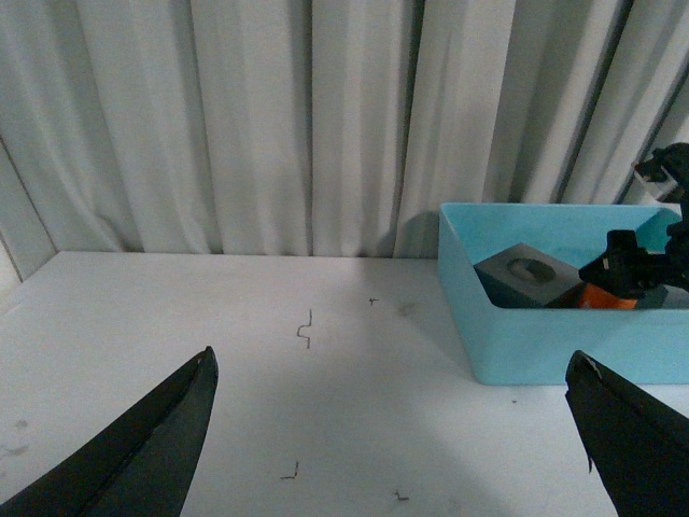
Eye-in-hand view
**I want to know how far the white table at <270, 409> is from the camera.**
Approximately 411 mm.

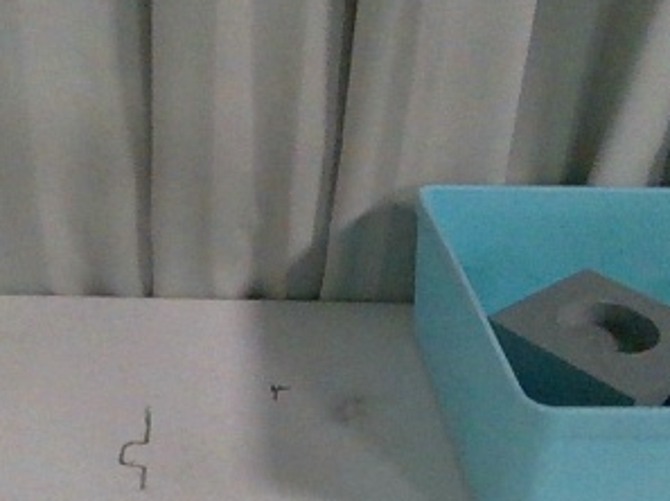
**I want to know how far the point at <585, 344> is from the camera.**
Approximately 471 mm.

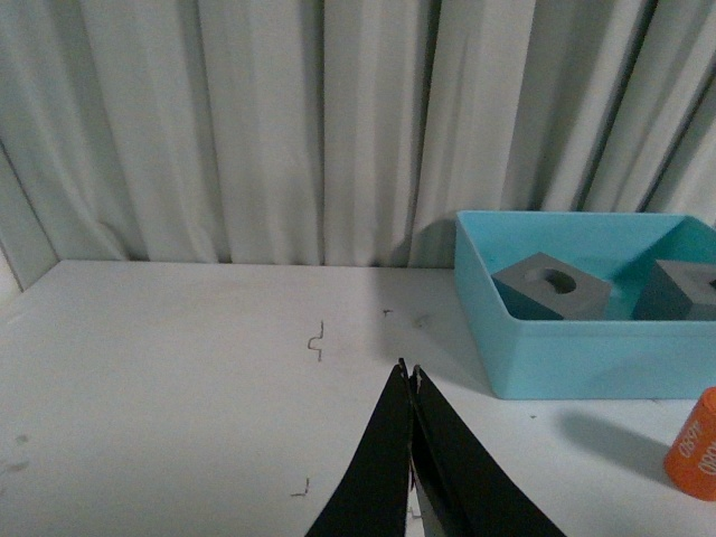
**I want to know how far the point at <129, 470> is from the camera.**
Approximately 371 mm.

